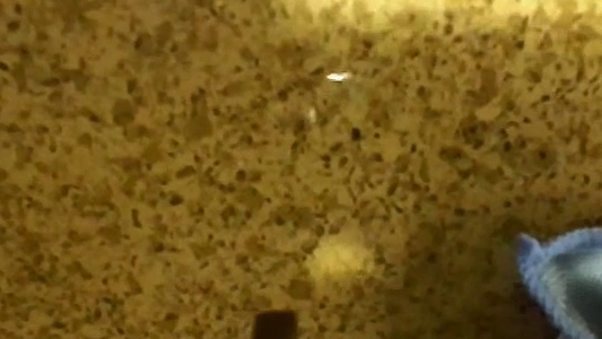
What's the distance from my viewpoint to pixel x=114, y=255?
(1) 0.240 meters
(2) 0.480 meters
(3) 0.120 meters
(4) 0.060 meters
1

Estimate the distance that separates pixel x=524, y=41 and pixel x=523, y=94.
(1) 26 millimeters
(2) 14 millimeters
2

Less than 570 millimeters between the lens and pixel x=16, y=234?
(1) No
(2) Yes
2

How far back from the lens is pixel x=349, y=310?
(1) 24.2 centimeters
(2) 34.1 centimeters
1

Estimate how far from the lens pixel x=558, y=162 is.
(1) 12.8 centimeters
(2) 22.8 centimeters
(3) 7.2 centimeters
2

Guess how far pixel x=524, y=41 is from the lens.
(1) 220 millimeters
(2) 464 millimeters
1

